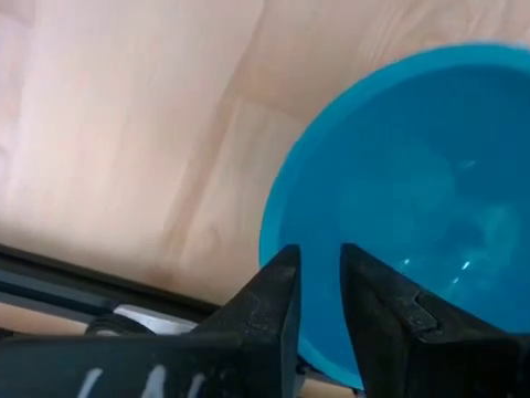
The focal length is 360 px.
In the gripper's forward direction, the gap from the tips to the blue bowl located at (465, 167) measures 3.0 in.
To point straight at the blue bowl located at (465, 167), the robot's hand shifts in its camera picture up.
Seen from the wrist camera, the blue bowl located at (465, 167) is offset from the fingertips by 3.0 in to the right.
